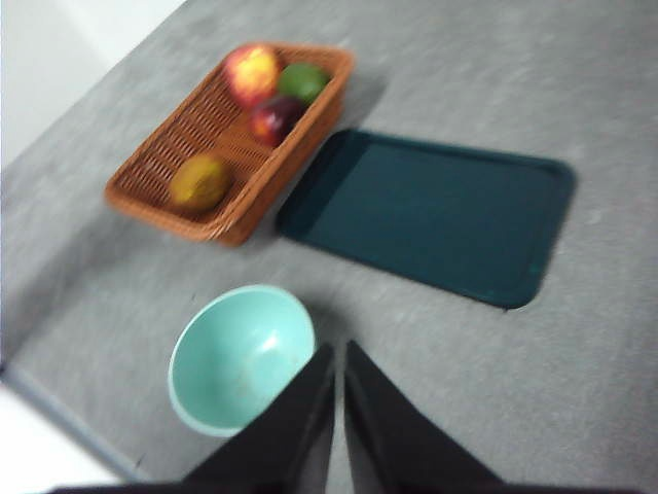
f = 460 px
> Please identify which of the basket at <166, 154> and the mint-teal bowl at <242, 356> is nearest the camera.
the mint-teal bowl
> Across, is the yellow-brown fruit at <200, 182> bigger than 10 cm?
nope
> What depth would a depth sensor at the camera report for the plate at <432, 211>, in centimetres? Round it.
45 cm
